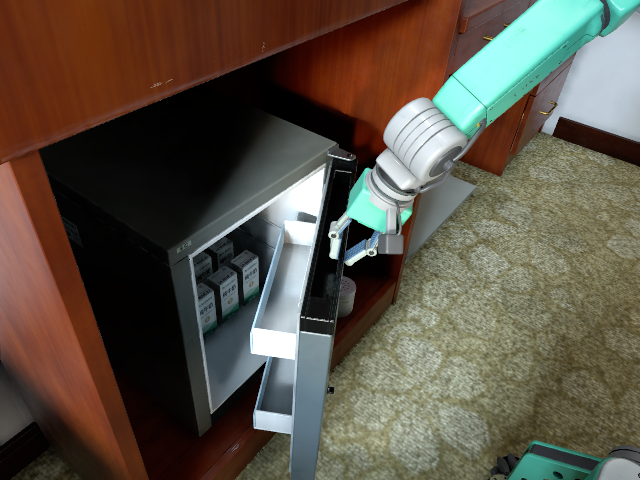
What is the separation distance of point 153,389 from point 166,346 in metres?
0.22

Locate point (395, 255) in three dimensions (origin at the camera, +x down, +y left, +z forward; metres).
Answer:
(0.041, -0.200, 1.366)

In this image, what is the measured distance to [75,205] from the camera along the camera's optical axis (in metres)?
0.81

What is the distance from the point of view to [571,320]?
1.48 meters

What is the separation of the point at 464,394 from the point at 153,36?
1112 mm

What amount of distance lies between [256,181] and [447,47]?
47.6cm

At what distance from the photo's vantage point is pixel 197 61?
0.49m

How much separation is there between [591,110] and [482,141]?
0.57 m

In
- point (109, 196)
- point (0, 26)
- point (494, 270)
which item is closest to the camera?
point (0, 26)

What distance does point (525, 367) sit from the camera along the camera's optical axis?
1339 mm

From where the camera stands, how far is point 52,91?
1.271ft

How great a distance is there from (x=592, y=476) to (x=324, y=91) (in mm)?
935

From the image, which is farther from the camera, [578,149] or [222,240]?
[578,149]

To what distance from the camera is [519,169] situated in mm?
2085

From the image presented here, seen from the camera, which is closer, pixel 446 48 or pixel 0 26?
pixel 0 26

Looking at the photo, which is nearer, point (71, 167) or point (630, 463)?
point (630, 463)

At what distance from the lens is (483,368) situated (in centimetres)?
132.8

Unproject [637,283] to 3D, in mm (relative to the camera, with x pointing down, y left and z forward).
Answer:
(136, -994, 1612)

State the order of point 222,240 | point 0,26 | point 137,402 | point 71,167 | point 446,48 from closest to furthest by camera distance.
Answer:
point 0,26 < point 71,167 < point 446,48 < point 137,402 < point 222,240

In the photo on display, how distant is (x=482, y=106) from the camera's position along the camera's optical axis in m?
0.56

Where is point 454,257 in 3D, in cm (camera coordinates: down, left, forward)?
(5.6, -43.1, 165.0)

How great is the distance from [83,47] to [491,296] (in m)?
1.36

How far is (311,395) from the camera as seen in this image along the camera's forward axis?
2.476ft
